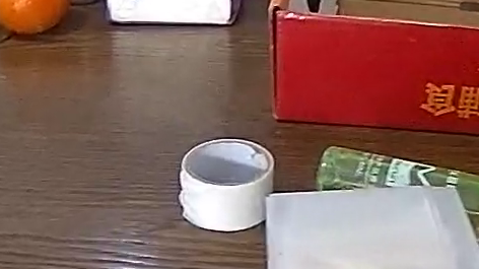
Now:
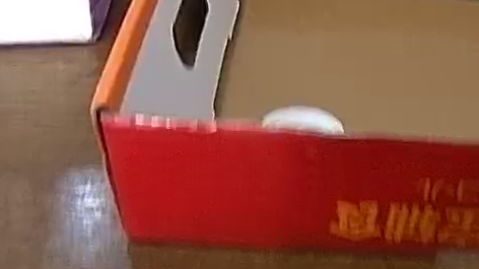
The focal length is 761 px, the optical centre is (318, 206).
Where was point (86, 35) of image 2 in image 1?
[226, 18]
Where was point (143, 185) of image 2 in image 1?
[296, 67]
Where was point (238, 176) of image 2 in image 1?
[363, 58]
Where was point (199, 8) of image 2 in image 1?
out of view
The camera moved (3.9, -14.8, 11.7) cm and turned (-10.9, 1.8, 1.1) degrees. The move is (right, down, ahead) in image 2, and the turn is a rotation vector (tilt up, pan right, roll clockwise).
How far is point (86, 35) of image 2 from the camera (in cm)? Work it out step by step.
Same point in image 1: (226, 18)
Lens distortion: too large to triangulate
Estimated depth ≈ 40.8 cm
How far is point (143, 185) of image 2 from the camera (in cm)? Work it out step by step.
Same point in image 1: (296, 67)
Lens distortion: small
With the camera's turn undone = (296, 67) rotated by (10.9, -1.8, -1.1) degrees = (266, -90)
Shift in y = -90 - 185 = -275 px
Pixels from centre = -90 - 206 = -296 px
Depth = (focal length * move down - pixels from centre * move ahead) / shift = (761 * (-14.8) - (-296) * 11.7) / (-275) = (-11262.8 - (-3463.2)) / (-275) = -7799.6 / (-275) = 28.4 cm
